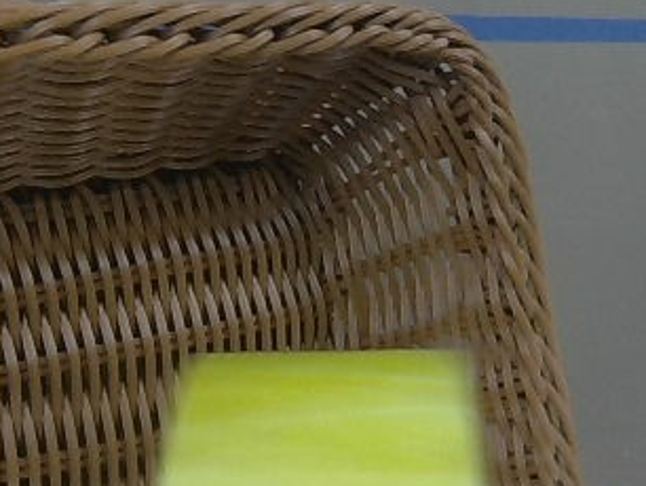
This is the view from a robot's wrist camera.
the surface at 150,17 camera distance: 0.224 m
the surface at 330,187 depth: 0.300 m
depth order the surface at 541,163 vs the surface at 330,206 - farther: the surface at 541,163
